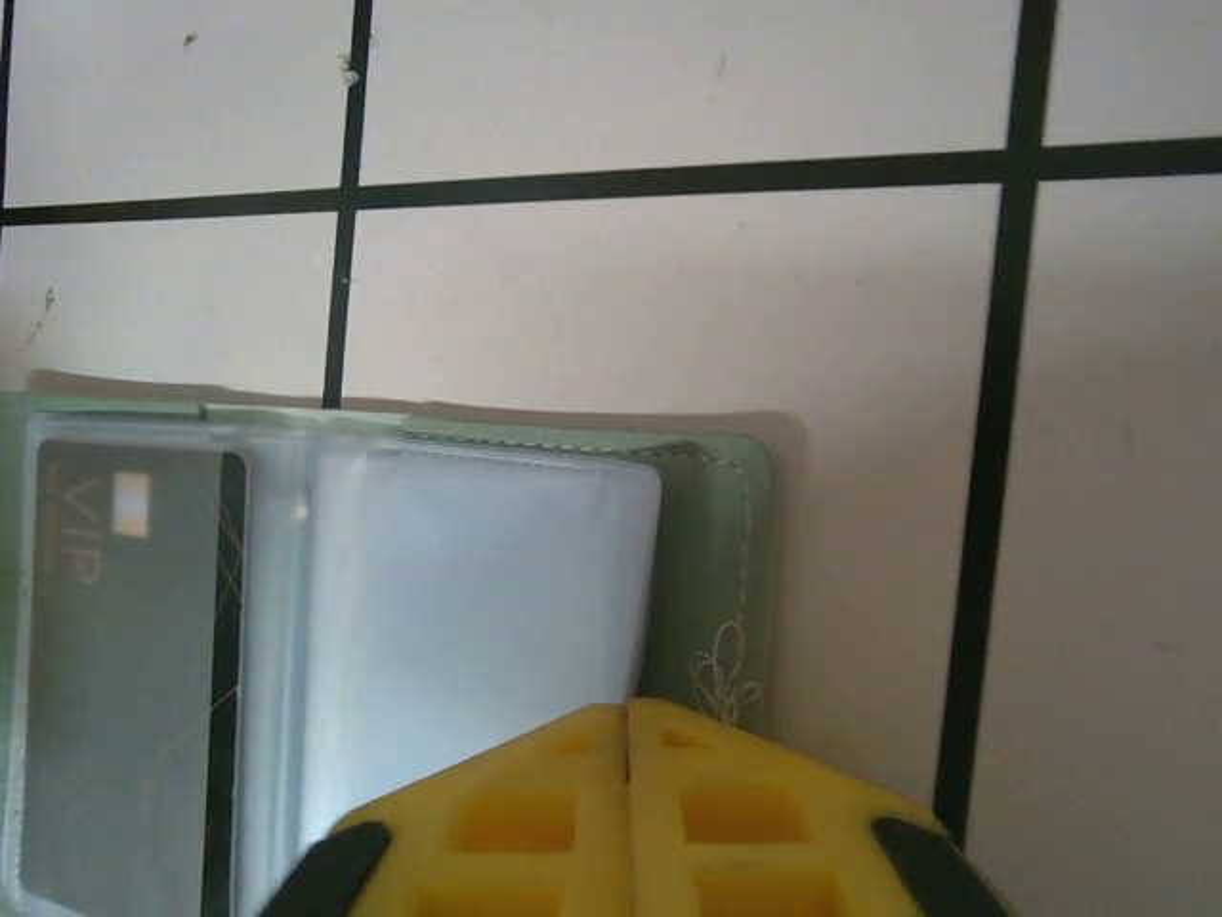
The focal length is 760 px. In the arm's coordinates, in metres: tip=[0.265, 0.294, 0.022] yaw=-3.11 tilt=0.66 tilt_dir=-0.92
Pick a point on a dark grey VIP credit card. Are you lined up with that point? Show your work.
Dark grey VIP credit card: at (138, 526)
Where the gripper would land if lowered vertically: (657, 723)
Offset right in the image ≈ -0.100 m
Offset up in the image ≈ 0.028 m
Image right, in the arm's axes = (cos(yaw), sin(yaw)) = (cos(-3.11), sin(-3.11)) = (-1.000, -0.032)
Image up, in the arm's axes = (-sin(yaw), cos(yaw)) = (0.032, -1.000)
Move = offset right × image right + offset up × image up = -0.100 × (-1.000, -0.032) + 0.028 × (0.032, -1.000) = (0.101, -0.025) m
New position = tip + move = (0.265, 0.294) + (0.101, -0.025) = (0.366, 0.269) m
Distance to move = √(0.101² + (-0.025)²) = 0.104 m
Lined up (within 0.02 m)? 0.104 ≥ 0.02, so no
